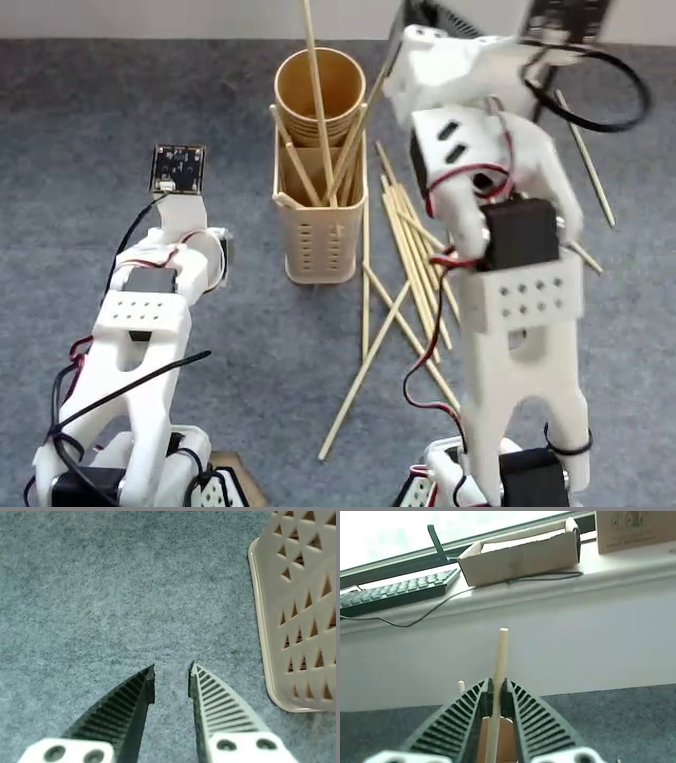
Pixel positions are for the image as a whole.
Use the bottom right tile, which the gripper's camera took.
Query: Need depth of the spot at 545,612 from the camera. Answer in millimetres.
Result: The range from the camera to the spot at 545,612 is 410 millimetres.
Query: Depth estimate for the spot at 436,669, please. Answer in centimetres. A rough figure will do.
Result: The distance between the lens and the spot at 436,669 is 52 centimetres.
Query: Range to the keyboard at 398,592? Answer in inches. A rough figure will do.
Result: In camera coordinates, the keyboard at 398,592 has a depth of 17 inches.
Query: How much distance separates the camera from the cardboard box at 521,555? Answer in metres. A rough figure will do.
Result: The range from the camera to the cardboard box at 521,555 is 0.36 metres.
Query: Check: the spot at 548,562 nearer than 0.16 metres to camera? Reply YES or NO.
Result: NO
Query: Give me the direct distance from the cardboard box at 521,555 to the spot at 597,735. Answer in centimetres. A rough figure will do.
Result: The 3D distance between the cardboard box at 521,555 and the spot at 597,735 comes to 33 centimetres.
